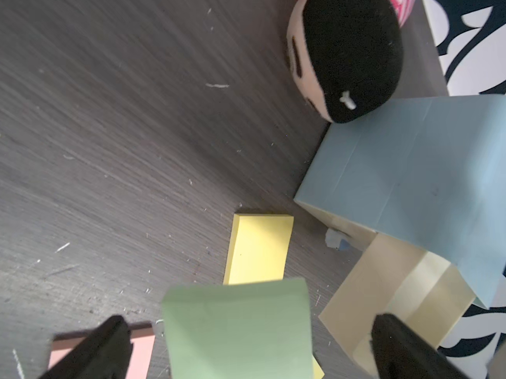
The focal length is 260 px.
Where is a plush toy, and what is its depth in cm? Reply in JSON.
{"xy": [352, 9], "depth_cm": 18.8}
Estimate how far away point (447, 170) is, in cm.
20.2
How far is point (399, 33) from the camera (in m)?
0.210
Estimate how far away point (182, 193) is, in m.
0.237
